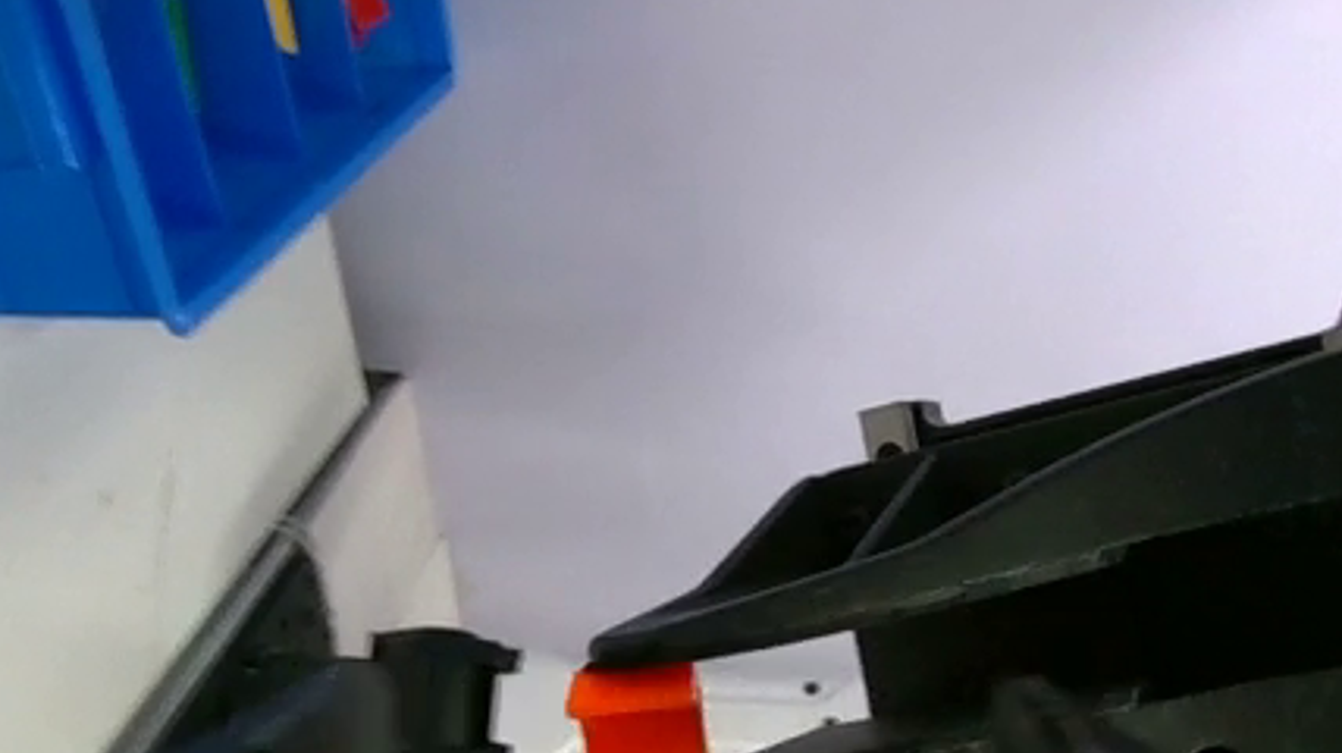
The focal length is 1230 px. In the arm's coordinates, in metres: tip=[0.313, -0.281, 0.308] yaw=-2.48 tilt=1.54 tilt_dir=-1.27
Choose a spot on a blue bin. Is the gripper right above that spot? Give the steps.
Blue bin: at (83, 189)
Going straight down, the gripper lands at: (652, 690)
Gap right in the picture ≈ 0.169 m, ignoring height (the point only appears left of the landing spot because of the viewpoint)
Gap up in the picture ≈ 0.202 m
Picture right, in the arm's axes = (cos(yaw), sin(yaw)) = (cos(-2.48), sin(-2.48)) = (-0.789, -0.614)
Picture up, in the arm's axes = (-sin(yaw), cos(yaw)) = (0.614, -0.789)
Move = gap right * picture right + gap up * picture up = 0.169 * (-0.789, -0.614) + 0.202 * (0.614, -0.789) = (-0.009, -0.263) m
Target = tip + move = (0.313, -0.281) + (-0.009, -0.263) = (0.304, -0.544) m
Length of the move = sqrt((-0.009)^2 + (-0.263)^2) = 0.263 m
Lined up (within 0.02 m)? 0.263 >= 0.02, so no
